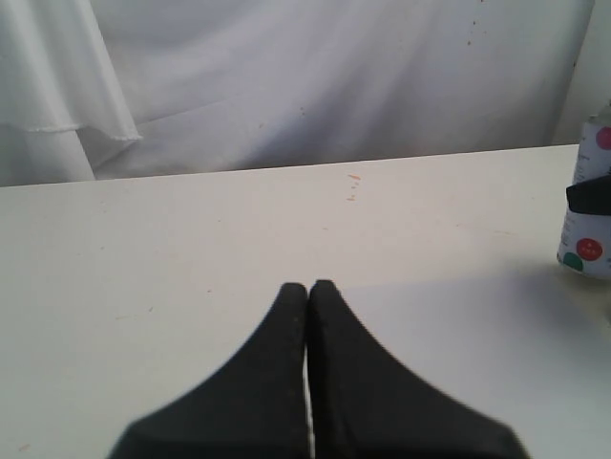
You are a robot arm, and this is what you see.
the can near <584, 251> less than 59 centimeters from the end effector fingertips yes
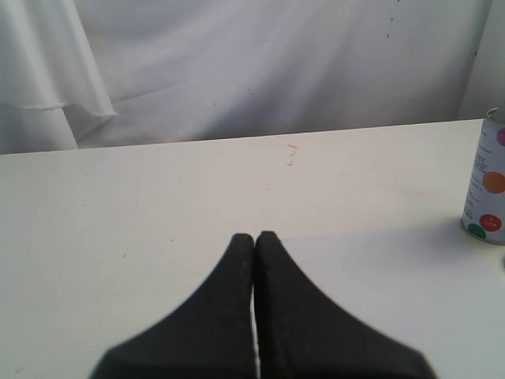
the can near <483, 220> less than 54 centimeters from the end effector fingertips yes
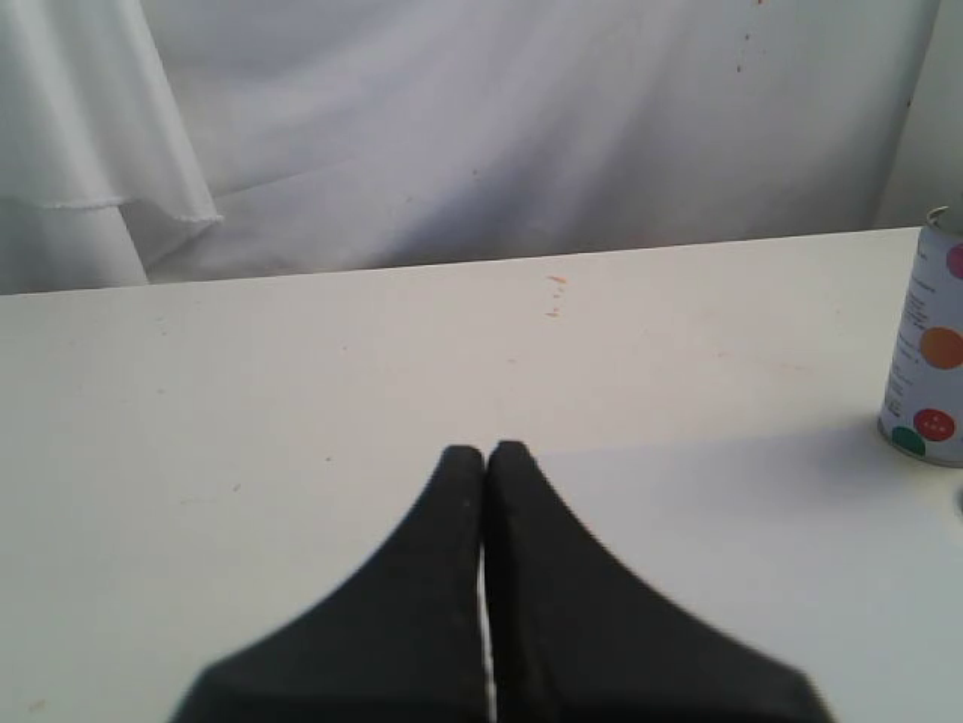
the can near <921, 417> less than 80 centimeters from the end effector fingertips yes
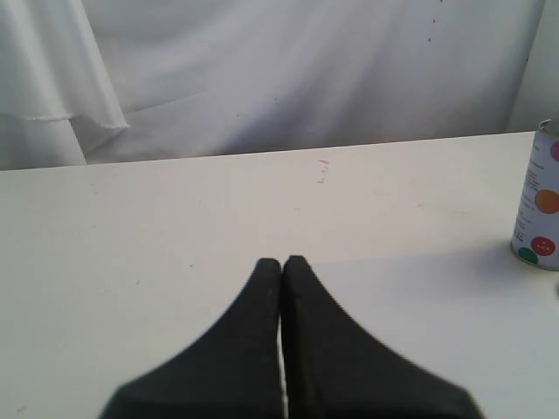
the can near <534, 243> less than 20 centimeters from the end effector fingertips no
